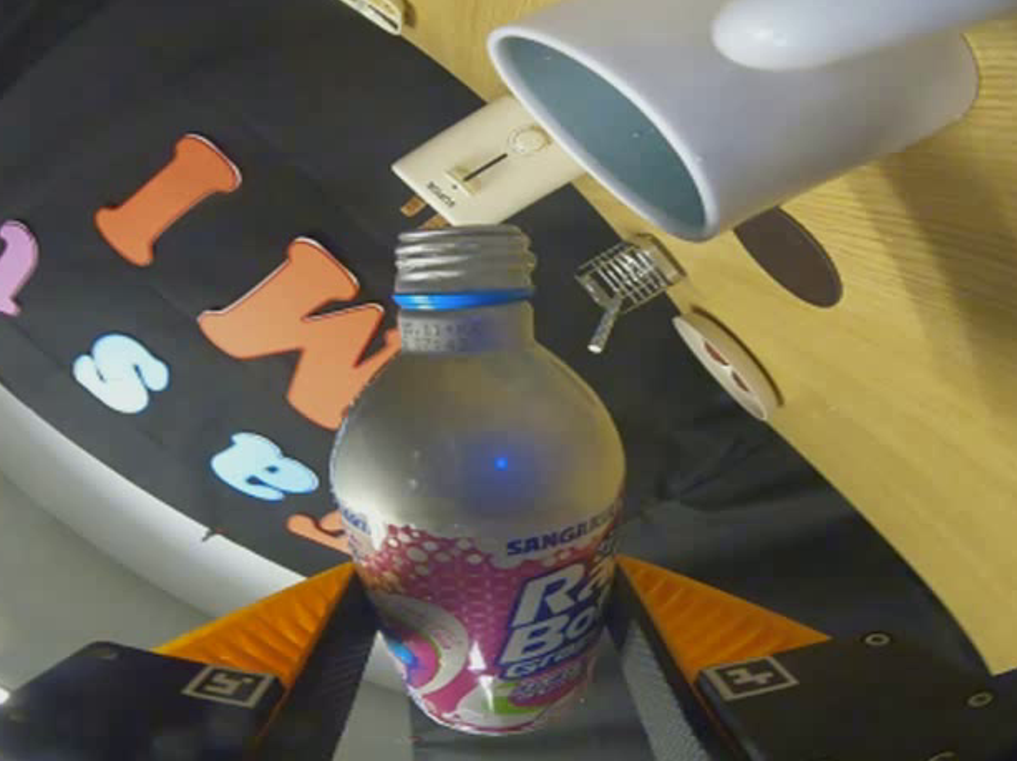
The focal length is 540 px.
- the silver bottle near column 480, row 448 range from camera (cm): 10
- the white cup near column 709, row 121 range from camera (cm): 9
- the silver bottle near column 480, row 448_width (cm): 6
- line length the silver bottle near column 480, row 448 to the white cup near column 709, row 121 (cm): 8
